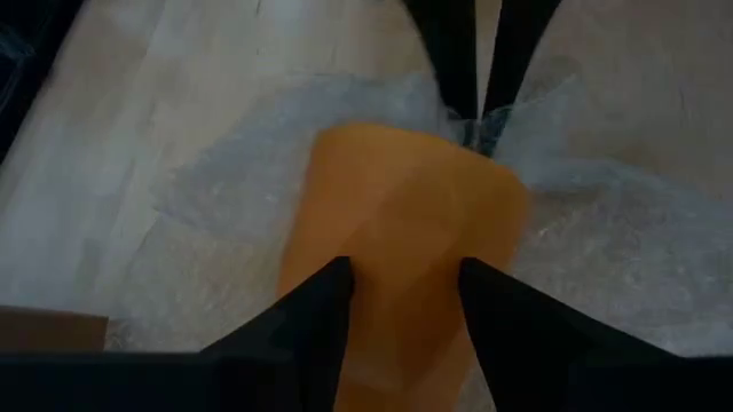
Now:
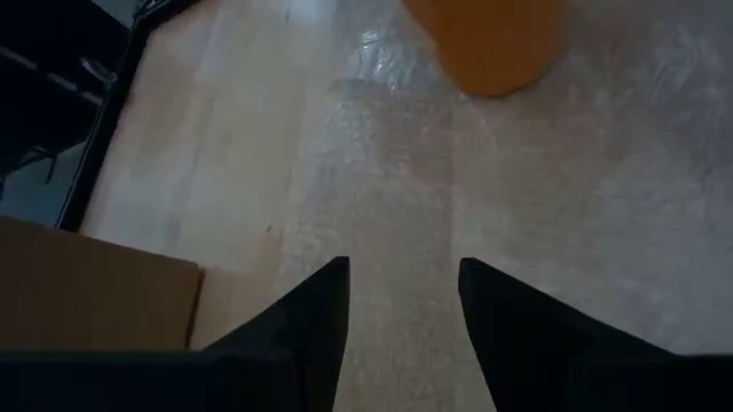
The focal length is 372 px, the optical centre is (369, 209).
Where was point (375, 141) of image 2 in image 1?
hidden
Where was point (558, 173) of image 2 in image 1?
[620, 249]
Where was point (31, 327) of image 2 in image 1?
out of view
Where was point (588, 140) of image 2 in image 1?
[665, 206]
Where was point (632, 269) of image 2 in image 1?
out of view
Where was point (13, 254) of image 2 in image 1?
out of view
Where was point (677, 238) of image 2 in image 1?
out of view
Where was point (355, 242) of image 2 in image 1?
hidden
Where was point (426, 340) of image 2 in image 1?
out of view
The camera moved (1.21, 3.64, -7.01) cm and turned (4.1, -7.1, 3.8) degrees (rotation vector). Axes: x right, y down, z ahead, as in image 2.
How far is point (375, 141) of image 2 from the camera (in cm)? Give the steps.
In image 1: hidden, so can't triangulate
Depth ~ 26.4 cm
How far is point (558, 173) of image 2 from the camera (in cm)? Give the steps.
In image 1: (620, 249)
Lens distortion: small
Corrected for the turn = (620, 249) rotated by (-4.1, 7.1, -3.8) degrees = (700, 261)
Parallax in x = 700 - 558 = 142 px
Pixels from centre = 700 - 369 = 331 px
Depth = (focal length * move right - pixels from centre * move ahead) / parallax = (372 * 1.21 - 331 * (-7.01)) / 142 = (450.12 - (-2320.31)) / 142 = 2770.43 / 142 = 19.5 cm
